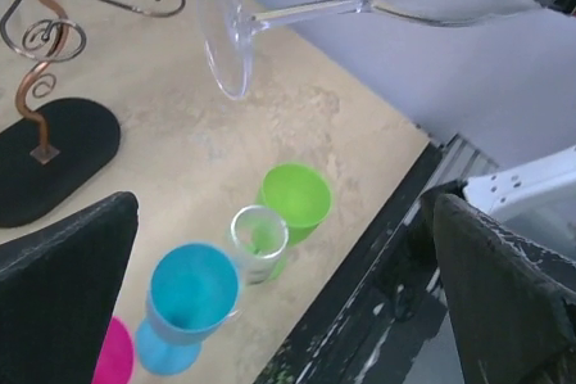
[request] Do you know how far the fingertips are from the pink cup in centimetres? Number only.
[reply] 34.5
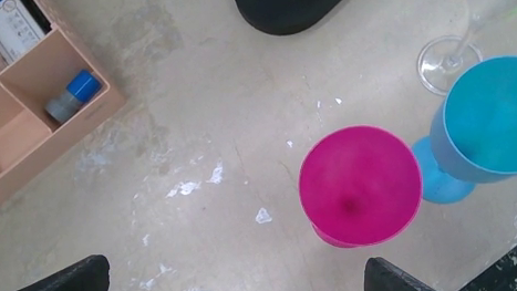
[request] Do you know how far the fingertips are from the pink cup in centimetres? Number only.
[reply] 24.3
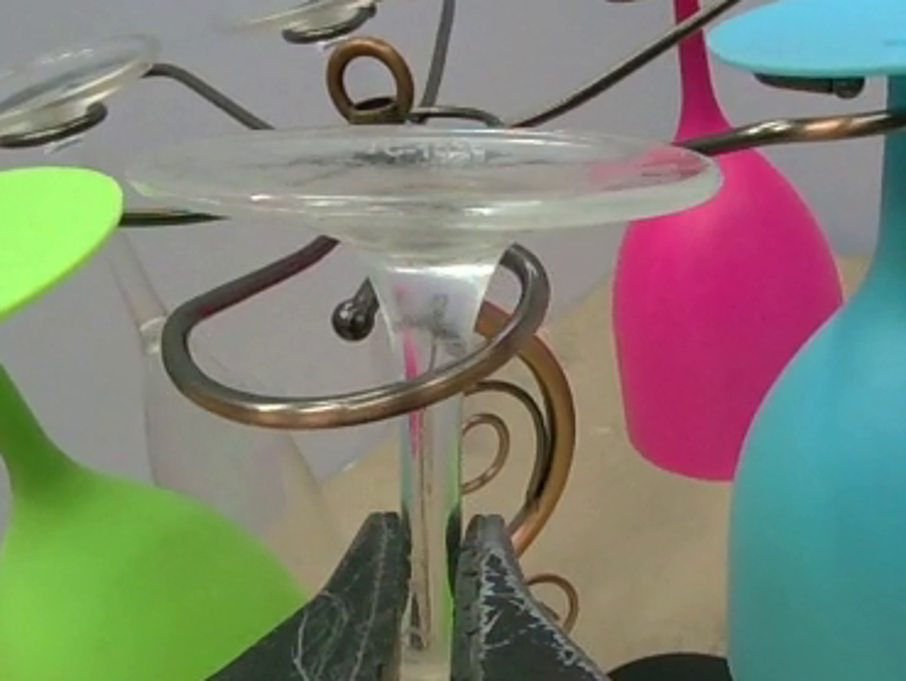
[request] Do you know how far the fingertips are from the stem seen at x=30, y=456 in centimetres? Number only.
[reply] 11.2
